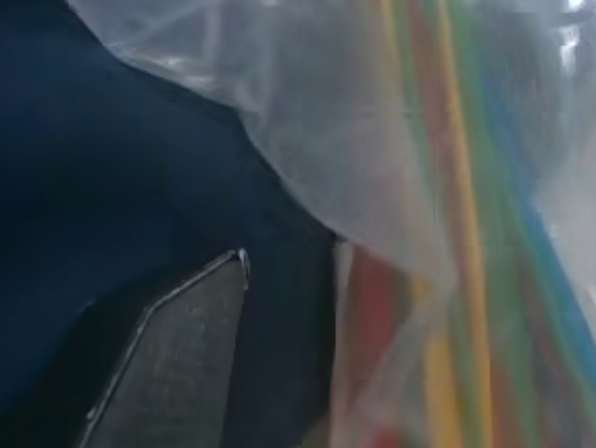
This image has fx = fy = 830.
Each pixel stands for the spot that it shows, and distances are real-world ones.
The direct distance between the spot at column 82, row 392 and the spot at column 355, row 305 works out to 5 cm.
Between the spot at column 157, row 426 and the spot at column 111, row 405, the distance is 1 cm.
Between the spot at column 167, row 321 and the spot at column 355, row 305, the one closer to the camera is the spot at column 167, row 321.
